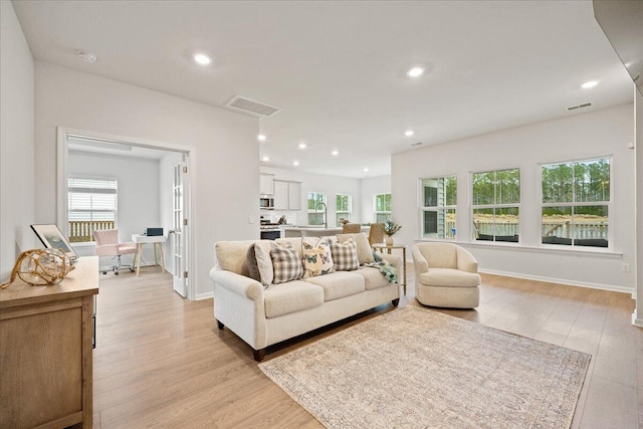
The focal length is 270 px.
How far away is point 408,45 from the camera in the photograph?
2.56 metres

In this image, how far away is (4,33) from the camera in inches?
73.0

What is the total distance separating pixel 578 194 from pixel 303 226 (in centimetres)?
606

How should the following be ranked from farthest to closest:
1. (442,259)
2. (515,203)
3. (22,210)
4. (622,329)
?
(515,203) → (442,259) → (622,329) → (22,210)

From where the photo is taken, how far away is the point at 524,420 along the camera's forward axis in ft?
5.11

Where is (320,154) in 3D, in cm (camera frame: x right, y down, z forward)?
(-1, -152, 688)

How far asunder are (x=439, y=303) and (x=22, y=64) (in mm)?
4785

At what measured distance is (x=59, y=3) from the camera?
2053 mm

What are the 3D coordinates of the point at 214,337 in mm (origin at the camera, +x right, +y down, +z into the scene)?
(-1040, 1192, 2652)

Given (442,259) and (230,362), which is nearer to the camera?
(230,362)

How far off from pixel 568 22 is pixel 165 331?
462cm

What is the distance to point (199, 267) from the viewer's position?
12.6ft

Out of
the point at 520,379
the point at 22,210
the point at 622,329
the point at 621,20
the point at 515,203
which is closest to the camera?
the point at 621,20

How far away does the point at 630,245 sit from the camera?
157 inches

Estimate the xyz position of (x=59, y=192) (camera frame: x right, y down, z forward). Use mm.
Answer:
(-2750, -232, 2867)

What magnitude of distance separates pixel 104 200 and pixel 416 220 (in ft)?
23.6

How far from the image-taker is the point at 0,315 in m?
1.26

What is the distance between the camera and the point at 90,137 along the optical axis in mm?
3062

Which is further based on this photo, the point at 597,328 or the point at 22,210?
the point at 597,328

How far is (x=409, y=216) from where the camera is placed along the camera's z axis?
6.68 m

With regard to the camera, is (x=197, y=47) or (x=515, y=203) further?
(x=515, y=203)

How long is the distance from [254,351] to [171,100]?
3.27 meters

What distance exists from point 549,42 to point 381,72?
5.02 ft
